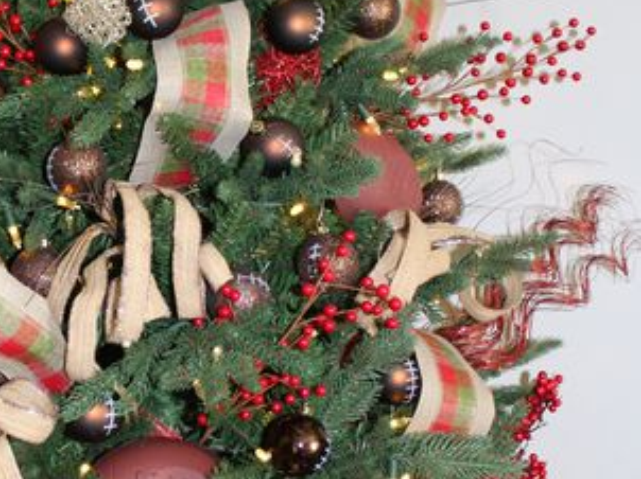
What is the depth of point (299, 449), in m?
0.953
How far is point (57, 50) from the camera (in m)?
1.047
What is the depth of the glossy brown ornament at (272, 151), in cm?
105.1
